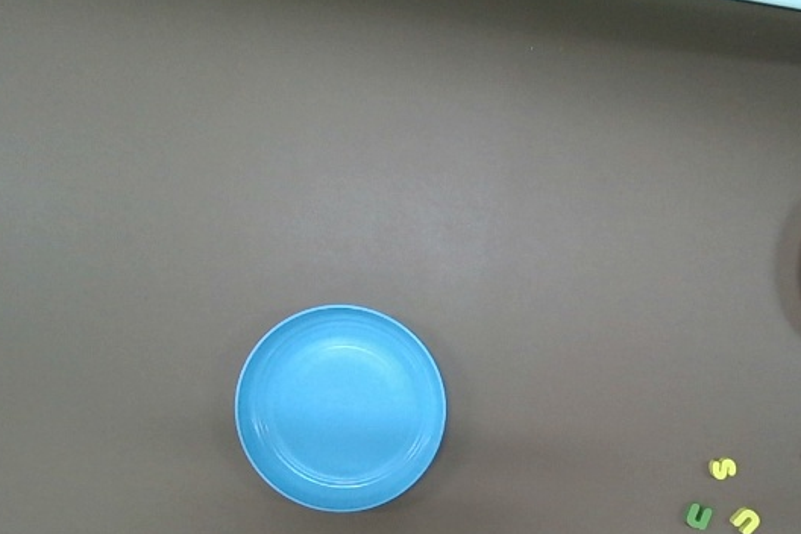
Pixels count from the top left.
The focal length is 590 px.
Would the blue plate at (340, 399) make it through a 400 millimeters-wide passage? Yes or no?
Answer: Yes.
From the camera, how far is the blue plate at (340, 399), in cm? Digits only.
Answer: 57.3
